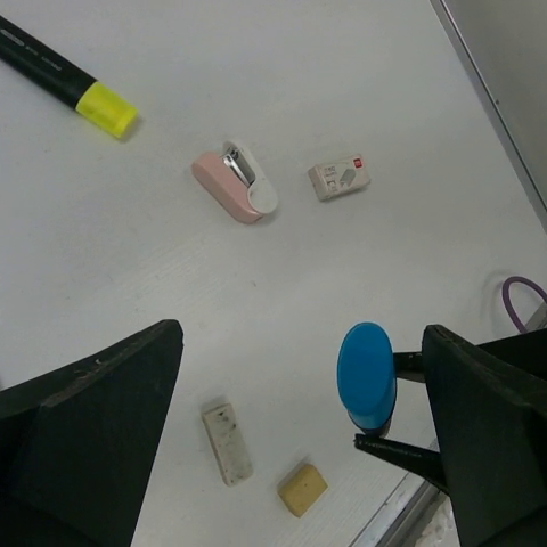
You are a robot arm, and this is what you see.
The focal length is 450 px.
In a top-to-bottom list of what's in the photo, would the beige eraser located at (303, 489) be placed after the pink-white correction tape?
yes
Sweeping across the picture rightward, which of the white eraser located at (339, 177) or the pink-white correction tape gets touched last?
the white eraser
If someone said the white eraser located at (339, 177) is to the right of the pink-white correction tape in this photo, would they be wrong?
no
